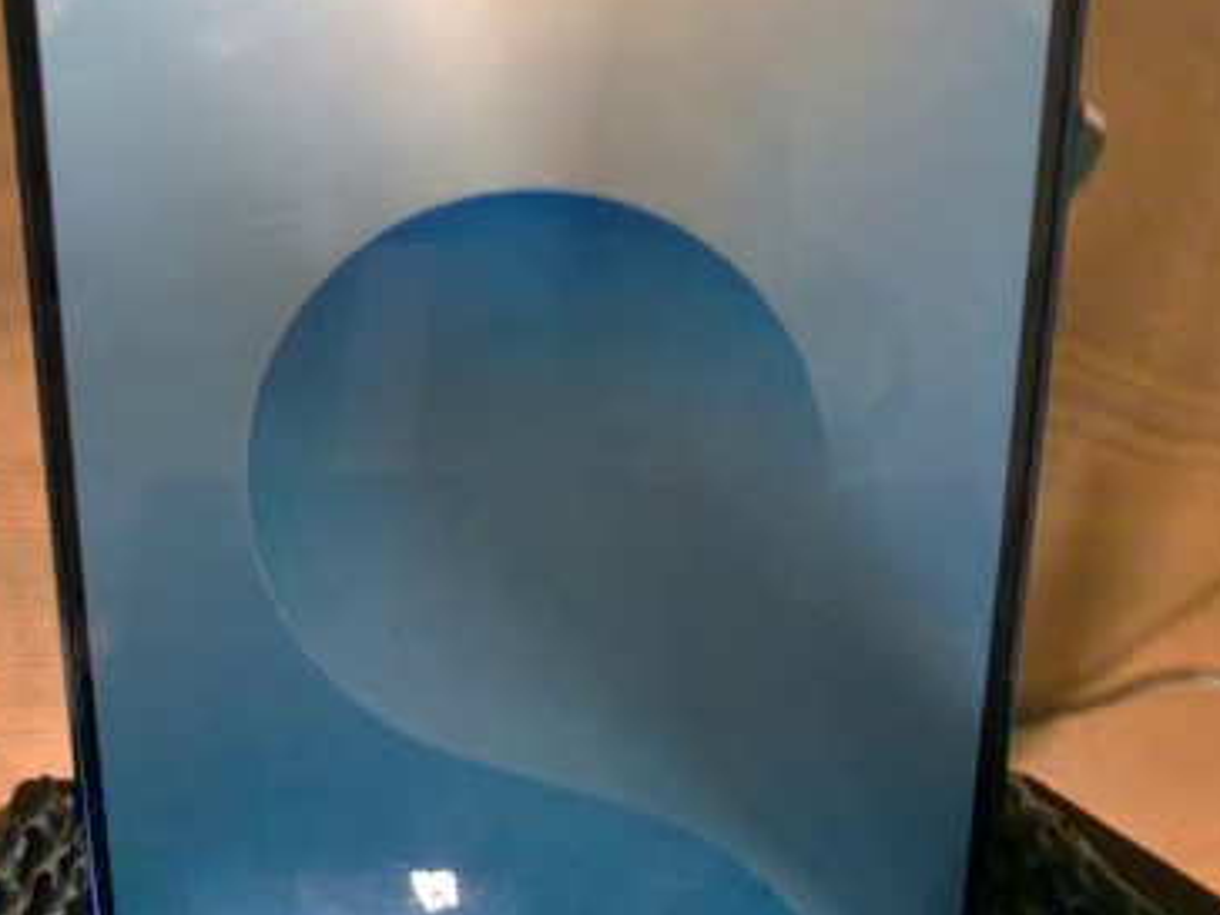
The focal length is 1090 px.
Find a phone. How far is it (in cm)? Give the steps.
Pixel: (547, 139)
Edge pixels: (48, 452), (1033, 452)
Apparent size = 1033 - 48 = 985 px
True size ≈ 7.4 cm
Distance = focal length × true size / apparent size = 1090 × 7.4 / 985 = 8.2 cm
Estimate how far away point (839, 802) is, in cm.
8.8
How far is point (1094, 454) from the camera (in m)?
0.36
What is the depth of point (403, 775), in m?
0.09
